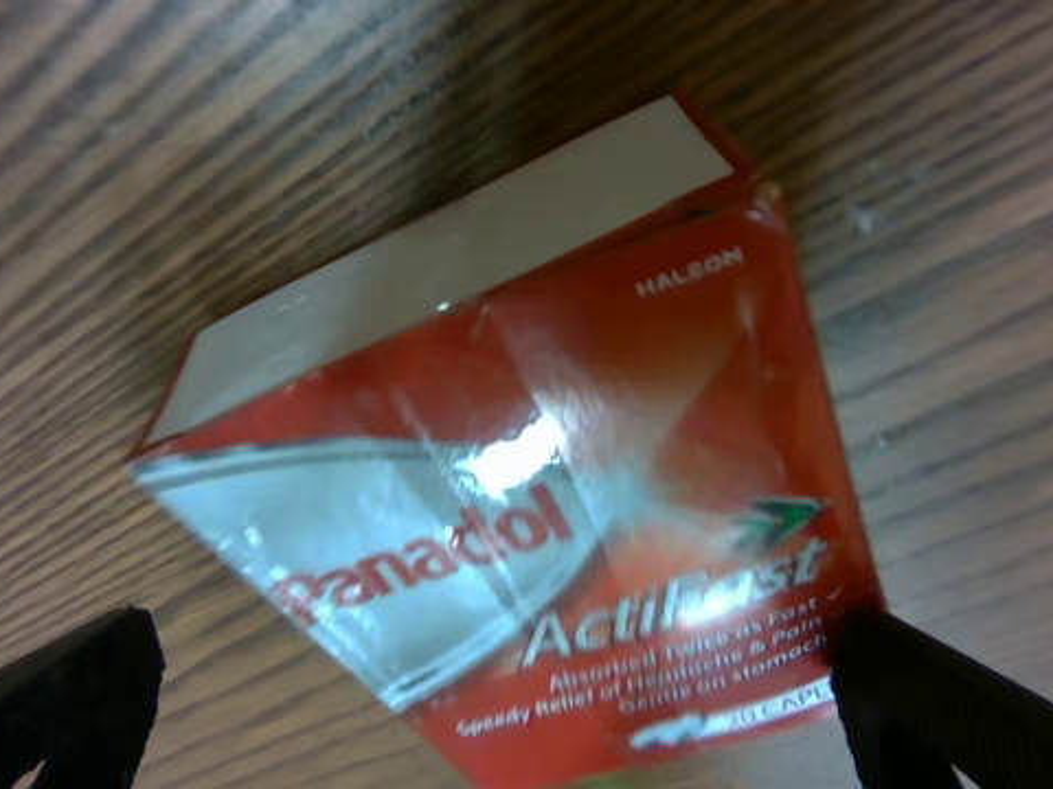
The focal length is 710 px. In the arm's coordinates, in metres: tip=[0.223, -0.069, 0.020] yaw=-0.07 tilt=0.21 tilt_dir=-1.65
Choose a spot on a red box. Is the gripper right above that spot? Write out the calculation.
Red box: at (516, 505)
Where the gripper would land: (485, 652)
Gap right in the image ~ 0.004 m
Gap up in the image ~ 0.027 m
Image right, in the arm's axes = (cos(yaw), sin(yaw)) = (cos(-0.07), sin(-0.07)) = (0.998, -0.070)
Image up, in the arm's axes = (-sin(yaw), cos(yaw)) = (0.070, 0.998)
Move = gap right * image right + gap up * image up = 0.004 * (0.998, -0.070) + 0.027 * (0.070, 0.998) = (0.006, 0.027) m
New position = tip + move = (0.223, -0.069) + (0.006, 0.027) = (0.229, -0.042) m
Distance to move = sqrt(0.006**2 + 0.027**2) = 0.028 m
Lined up (within 0.02 m)? 0.028 >= 0.02, so no
